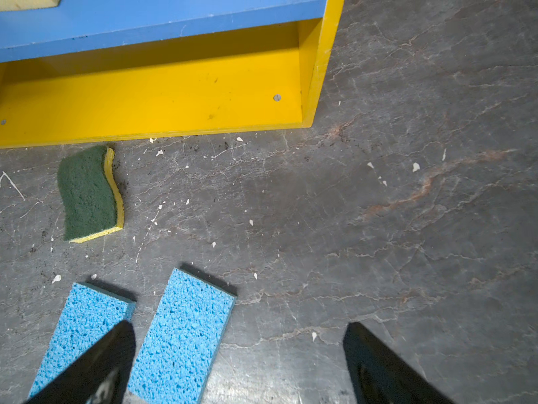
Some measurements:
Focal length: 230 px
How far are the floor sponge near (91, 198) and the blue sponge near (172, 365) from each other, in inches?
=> Around 8.1 inches.
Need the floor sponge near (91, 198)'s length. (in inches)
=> Around 4.5 inches.
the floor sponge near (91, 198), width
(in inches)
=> Around 2.9 inches.
